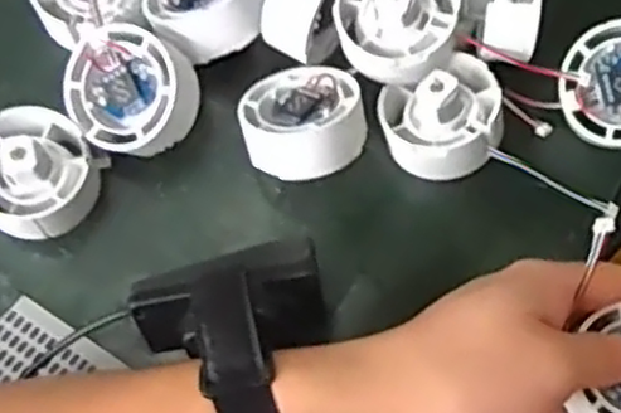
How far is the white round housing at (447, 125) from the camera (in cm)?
38.1
